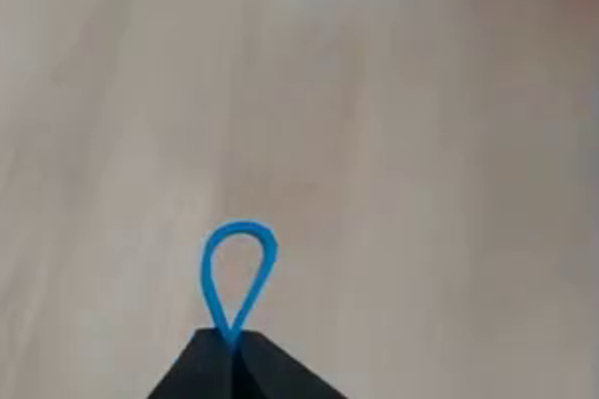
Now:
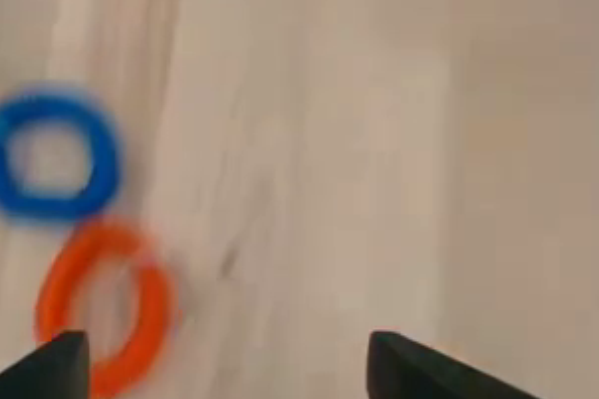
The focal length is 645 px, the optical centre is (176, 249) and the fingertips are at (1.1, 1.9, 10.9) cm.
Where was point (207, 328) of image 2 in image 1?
out of view
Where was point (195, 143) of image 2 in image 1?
out of view
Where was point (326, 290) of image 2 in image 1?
[67, 393]
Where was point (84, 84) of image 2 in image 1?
out of view
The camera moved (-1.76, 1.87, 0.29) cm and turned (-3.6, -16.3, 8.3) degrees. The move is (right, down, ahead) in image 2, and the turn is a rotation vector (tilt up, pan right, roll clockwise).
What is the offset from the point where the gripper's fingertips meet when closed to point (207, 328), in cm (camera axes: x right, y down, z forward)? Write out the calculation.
Same point in image 1: out of view, so can't triangulate
Estimated depth ≈ 20.2 cm
Right of the camera = (x − centre x) × depth / focal length = (207 − 176) × 20.2 / 645 = 1.0 cm
Down from the camera = (y − centre y) × depth / focal length = (328 − 249) × 20.2 / 645 = 2.5 cm
Offset = (right, down, depth) − fingertips = (1.0, 2.5, 20.2) − (1.1, 1.9, 10.9) = (-0.1, 0.6, 9.3) cm
Between the fingers? no
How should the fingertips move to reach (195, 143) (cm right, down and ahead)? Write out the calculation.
Same point in image 1: out of view, so can't triangulate
Estimated depth ≈ 21.9 cm
Right of the camera = (x − centre x) × depth / focal length = (195 − 176) × 21.9 / 645 = 0.6 cm
Down from the camera = (y − centre y) × depth / focal length = (143 − 249) × 21.9 / 645 = -3.6 cm
Offset = (right, down, depth) − fingertips = (0.6, -3.6, 21.9) − (1.1, 1.9, 10.9) = (-0.5, -5.5, 11.0) cm
Between the fingers? no
